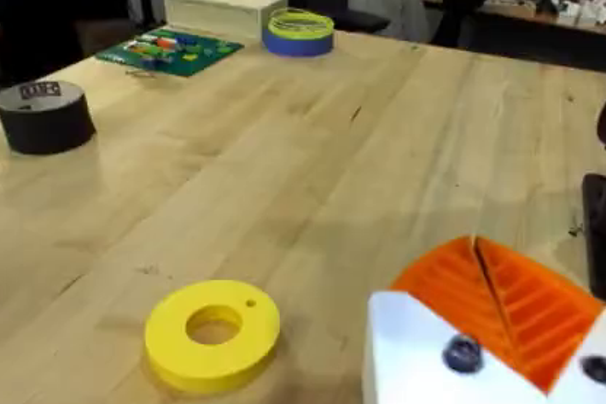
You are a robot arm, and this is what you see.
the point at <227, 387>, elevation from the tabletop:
0mm
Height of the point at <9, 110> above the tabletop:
44mm
